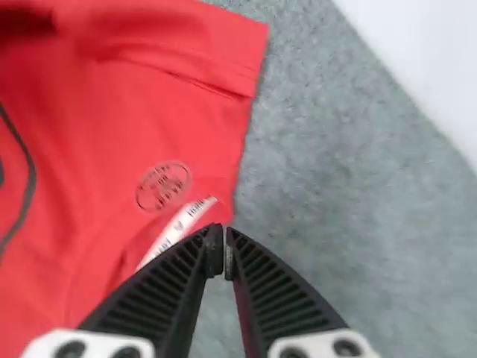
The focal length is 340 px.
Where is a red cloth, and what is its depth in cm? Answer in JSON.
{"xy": [127, 95], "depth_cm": 19.6}
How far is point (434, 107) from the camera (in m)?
0.282
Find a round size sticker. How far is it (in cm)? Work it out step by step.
Pixel: (165, 183)
Endpoints: (137, 202), (186, 168)
Apparent size = √((186 - 137)² + (202 - 168)²) = 60 px
Real size ≈ 3.4 cm
Distance from the camera = focal length × real size / apparent size = 340 × 3.4 / 60 = 19.3 cm
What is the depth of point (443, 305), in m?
0.269
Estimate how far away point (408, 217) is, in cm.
26.7
